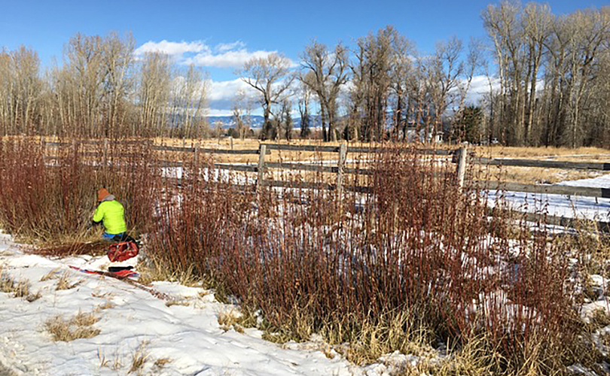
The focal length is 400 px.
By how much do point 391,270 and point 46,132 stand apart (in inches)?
259

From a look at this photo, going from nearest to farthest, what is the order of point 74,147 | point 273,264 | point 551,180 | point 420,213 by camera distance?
1. point 420,213
2. point 273,264
3. point 74,147
4. point 551,180

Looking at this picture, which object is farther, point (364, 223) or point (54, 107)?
point (54, 107)

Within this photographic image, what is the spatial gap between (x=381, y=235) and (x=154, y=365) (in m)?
1.95

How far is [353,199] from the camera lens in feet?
11.1

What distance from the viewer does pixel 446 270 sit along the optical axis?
321 centimetres

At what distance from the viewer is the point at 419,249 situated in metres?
3.19

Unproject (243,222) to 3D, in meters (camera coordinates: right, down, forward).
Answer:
(-0.67, 0.38, 4.38)

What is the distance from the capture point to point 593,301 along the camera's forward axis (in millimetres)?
3941

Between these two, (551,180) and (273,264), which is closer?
(273,264)

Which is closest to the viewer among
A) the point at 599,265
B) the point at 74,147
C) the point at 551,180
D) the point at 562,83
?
the point at 599,265

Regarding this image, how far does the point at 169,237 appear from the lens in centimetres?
481

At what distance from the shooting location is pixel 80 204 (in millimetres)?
6086

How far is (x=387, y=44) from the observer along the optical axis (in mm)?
41625

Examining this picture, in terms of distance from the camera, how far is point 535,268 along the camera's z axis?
9.77ft

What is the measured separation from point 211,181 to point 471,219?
9.33 ft

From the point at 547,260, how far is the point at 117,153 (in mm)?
6096

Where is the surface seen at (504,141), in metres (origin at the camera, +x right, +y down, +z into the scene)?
(1.67, -0.39, 3.36)

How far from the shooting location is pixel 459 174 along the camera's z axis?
20.9ft

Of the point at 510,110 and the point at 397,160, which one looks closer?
the point at 397,160

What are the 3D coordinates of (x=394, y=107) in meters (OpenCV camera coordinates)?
(0.87, -0.79, 3.92)

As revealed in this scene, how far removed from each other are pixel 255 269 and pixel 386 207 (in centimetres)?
143

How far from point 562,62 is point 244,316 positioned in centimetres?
4586
